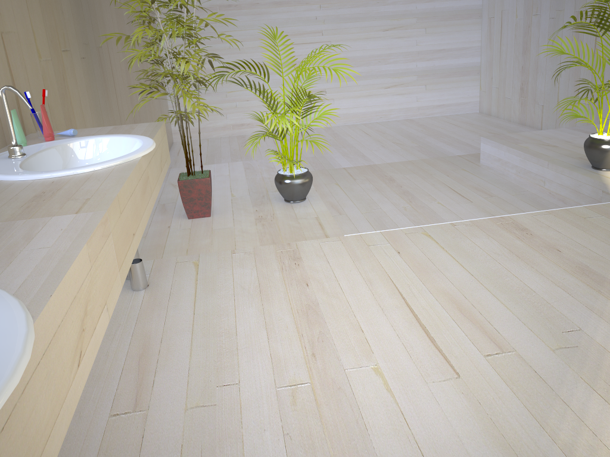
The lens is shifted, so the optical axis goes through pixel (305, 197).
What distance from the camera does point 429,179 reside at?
15.6ft

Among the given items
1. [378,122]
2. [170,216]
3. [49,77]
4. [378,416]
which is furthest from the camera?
[378,122]

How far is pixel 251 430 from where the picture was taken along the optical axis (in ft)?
5.02

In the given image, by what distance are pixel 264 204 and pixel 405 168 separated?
2.09 meters

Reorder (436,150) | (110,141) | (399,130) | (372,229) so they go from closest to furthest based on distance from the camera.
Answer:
(110,141) < (372,229) < (436,150) < (399,130)

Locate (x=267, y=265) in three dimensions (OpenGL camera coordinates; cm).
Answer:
(-19, -34, -262)

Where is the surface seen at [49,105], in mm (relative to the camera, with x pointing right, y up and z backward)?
(-1162, 415, -2396)

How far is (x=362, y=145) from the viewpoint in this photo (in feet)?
20.8

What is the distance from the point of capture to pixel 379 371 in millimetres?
1751

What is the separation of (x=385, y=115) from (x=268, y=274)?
5677 millimetres

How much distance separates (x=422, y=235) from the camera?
2833mm

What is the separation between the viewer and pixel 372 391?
1.66m

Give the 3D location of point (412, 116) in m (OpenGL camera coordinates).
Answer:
(1.60, 1.19, -7.87)

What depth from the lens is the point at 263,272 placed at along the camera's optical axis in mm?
2534

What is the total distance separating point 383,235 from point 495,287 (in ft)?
2.49

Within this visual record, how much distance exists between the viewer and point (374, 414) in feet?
5.11

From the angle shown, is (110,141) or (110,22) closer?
(110,141)

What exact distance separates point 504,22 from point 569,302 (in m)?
5.87

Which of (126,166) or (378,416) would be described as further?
(378,416)

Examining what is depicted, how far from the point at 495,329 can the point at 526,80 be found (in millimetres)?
5525

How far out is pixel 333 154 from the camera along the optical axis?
5.98 meters

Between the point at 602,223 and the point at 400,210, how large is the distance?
4.84 feet

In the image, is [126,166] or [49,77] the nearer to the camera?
[126,166]
